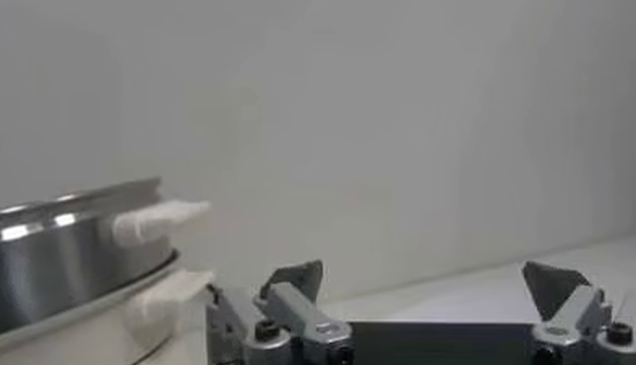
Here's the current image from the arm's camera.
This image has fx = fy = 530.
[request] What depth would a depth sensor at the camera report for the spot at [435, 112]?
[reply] About 67.8 cm
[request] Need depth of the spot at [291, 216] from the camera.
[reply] About 69.1 cm
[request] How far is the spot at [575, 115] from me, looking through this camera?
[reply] About 68.0 cm
